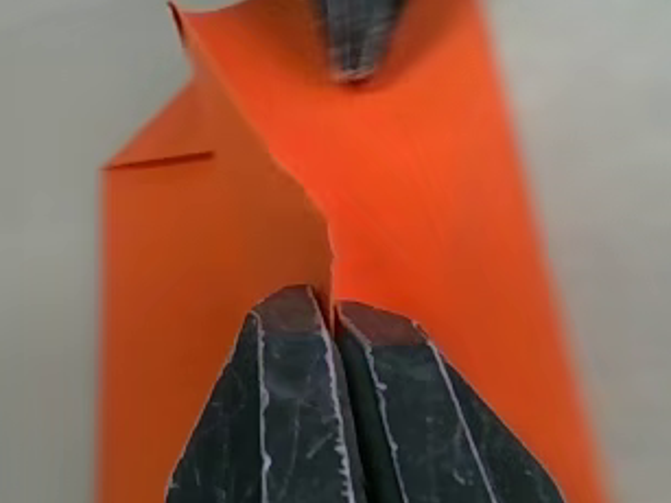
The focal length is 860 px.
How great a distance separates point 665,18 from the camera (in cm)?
12.7

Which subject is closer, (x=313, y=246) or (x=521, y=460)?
(x=521, y=460)

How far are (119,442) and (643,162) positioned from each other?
85 mm

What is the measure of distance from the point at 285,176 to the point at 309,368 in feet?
0.165

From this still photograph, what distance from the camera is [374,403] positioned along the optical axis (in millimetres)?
72

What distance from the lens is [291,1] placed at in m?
0.153

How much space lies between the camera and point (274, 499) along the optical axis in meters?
0.063

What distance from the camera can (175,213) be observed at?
0.455ft

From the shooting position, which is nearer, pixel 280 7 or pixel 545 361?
pixel 545 361

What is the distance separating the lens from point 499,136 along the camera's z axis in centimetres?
12.8

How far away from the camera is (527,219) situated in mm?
121

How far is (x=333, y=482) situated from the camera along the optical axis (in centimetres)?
6.4

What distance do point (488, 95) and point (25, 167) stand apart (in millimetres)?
84

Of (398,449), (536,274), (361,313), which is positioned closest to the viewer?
(398,449)

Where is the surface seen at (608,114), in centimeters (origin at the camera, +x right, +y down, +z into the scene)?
(3.9, -2.0, 12.4)

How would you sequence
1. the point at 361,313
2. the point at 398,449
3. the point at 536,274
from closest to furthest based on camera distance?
the point at 398,449, the point at 361,313, the point at 536,274

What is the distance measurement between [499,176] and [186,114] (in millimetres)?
56

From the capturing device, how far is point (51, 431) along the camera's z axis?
13.0 centimetres

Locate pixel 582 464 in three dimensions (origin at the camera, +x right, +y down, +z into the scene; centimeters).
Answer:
(2.9, 2.5, 10.6)

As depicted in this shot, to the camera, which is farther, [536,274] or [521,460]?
[536,274]

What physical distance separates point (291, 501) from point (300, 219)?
0.058m

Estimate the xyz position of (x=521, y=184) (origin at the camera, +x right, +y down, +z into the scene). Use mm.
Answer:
(26, -9, 122)

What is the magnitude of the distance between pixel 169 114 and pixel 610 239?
76 mm
